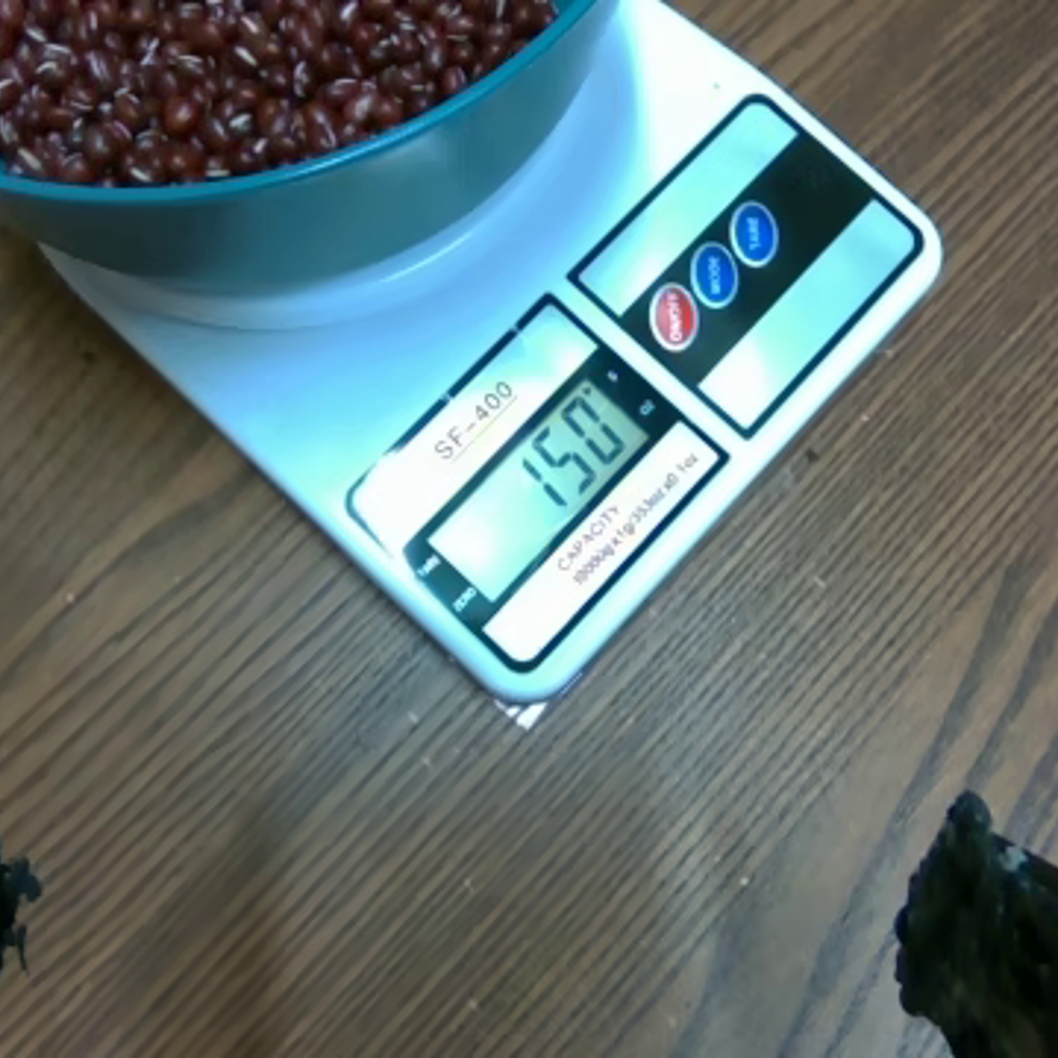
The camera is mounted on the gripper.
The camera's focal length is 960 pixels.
The distance between the lens and the scale is 8.4 in.
The physical width of the display at (580, 442) comes out to 0.8 in.
The length of the display at (580, 442) is about 2.0 in.
